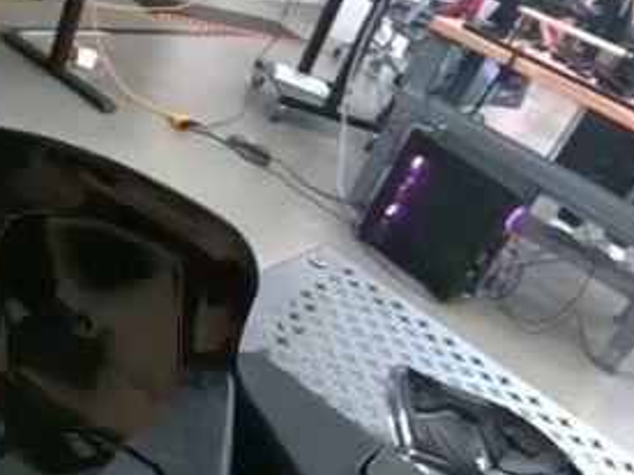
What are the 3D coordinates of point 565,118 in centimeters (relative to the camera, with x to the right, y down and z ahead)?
(95.4, -46.8, 320.8)

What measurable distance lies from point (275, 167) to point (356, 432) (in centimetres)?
318.8

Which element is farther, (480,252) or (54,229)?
(480,252)

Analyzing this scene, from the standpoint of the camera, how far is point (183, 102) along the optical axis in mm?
3465

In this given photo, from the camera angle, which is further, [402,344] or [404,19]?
[404,19]

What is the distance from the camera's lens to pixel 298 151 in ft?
11.68

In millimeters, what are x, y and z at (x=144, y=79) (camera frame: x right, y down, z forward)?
(-827, -754, 3483)

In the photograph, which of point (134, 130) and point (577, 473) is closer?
point (577, 473)

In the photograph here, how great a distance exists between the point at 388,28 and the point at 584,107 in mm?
1585

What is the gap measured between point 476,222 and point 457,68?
807mm

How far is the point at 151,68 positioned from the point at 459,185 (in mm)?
1713

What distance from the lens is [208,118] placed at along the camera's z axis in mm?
3421

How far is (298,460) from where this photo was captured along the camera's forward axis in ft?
0.24

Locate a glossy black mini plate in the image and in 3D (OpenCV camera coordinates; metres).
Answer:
(40, 330), at (-0.050, 0.017, 0.129)

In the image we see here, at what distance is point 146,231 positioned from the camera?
4.49 inches

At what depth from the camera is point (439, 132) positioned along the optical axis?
116.22 inches

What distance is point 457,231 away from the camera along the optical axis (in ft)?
9.29

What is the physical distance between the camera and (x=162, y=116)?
3.23 meters
